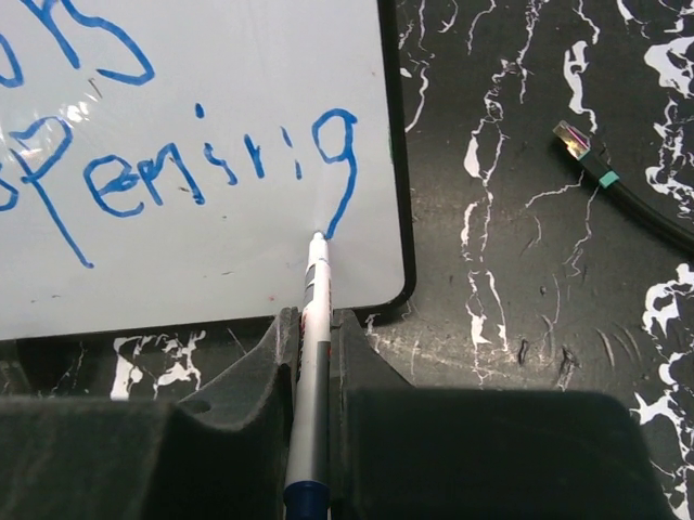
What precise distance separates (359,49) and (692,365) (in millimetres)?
215

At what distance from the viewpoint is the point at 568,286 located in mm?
246

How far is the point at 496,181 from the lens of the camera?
0.886 feet

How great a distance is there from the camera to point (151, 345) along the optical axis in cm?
26.8

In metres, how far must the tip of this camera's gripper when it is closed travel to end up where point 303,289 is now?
0.07

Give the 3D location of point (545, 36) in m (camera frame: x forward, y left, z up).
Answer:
(0.296, -0.125, 0.141)

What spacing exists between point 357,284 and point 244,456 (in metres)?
0.16

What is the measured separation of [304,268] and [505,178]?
0.440 ft

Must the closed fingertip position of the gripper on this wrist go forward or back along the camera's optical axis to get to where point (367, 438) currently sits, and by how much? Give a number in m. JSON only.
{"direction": "back", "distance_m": 0.107}

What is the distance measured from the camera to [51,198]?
198mm

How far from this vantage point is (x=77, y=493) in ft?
0.10

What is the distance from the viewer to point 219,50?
6.29 inches

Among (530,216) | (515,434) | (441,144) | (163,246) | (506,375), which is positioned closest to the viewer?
(515,434)

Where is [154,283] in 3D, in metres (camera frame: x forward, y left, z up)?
(0.224, 0.092, -0.011)

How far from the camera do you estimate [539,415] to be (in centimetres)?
3.2

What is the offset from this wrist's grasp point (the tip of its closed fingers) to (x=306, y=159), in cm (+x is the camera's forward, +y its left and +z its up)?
(3.3, 0.7, 5.8)

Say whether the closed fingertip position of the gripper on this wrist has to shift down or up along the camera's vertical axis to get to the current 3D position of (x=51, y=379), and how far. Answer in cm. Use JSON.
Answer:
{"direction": "down", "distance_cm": 5.1}

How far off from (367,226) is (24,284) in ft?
0.56

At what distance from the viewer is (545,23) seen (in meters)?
0.30

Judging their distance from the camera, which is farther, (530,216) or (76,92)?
(530,216)

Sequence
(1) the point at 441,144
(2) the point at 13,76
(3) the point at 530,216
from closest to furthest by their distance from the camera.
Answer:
(2) the point at 13,76
(3) the point at 530,216
(1) the point at 441,144

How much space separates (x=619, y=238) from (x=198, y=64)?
0.22 meters

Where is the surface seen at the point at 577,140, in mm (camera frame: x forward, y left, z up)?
(258, -127, 66)

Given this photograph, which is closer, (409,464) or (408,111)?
(409,464)

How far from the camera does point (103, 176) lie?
19.1cm

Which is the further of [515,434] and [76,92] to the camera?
[76,92]

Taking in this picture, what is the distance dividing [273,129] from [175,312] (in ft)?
0.37
